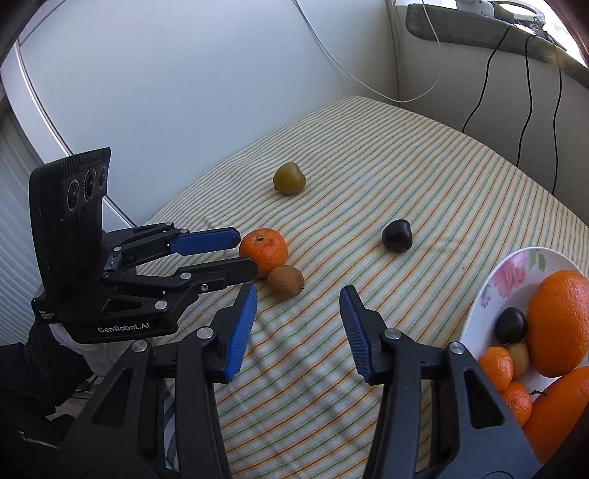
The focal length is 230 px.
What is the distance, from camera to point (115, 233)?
15.9cm

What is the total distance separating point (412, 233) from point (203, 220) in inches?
8.56

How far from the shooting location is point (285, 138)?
0.32 m

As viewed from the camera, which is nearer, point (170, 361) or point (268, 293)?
point (170, 361)

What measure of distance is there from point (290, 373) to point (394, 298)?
0.290 feet

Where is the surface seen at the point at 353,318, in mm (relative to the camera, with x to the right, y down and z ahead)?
(26, 38, 93)

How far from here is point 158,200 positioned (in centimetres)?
30.2

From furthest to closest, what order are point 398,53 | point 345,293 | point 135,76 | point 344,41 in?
point 398,53
point 344,41
point 135,76
point 345,293

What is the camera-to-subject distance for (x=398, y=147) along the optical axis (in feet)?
0.78

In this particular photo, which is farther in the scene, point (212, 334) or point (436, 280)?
point (436, 280)

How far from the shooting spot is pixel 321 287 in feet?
0.54

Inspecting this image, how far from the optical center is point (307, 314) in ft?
0.51

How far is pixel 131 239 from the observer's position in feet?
0.51

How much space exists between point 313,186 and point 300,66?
229mm

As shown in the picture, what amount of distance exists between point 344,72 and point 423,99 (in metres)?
0.18

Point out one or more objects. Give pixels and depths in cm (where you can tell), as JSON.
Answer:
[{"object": "dark plum", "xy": [397, 236], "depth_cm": 16.0}, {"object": "brown kiwi", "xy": [285, 282], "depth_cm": 15.4}, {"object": "floral plate", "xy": [515, 265]}, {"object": "green fruit", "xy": [289, 178], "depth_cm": 22.3}, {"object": "mandarin", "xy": [263, 251], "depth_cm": 16.4}]

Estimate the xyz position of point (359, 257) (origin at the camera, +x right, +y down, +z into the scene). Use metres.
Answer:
(0.050, 0.019, 0.172)

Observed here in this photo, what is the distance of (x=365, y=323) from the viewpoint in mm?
86
